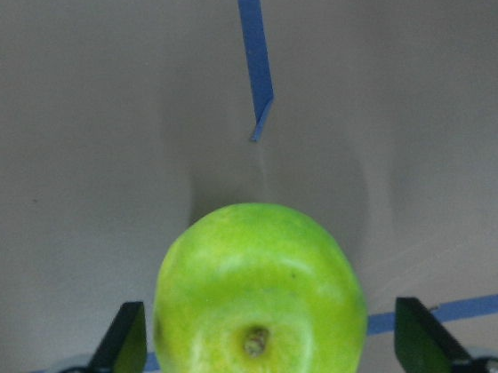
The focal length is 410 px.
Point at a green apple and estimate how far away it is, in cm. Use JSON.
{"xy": [262, 293], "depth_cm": 13.8}
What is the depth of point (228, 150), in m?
0.192
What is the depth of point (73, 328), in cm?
19.8
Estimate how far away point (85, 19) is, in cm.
18.6
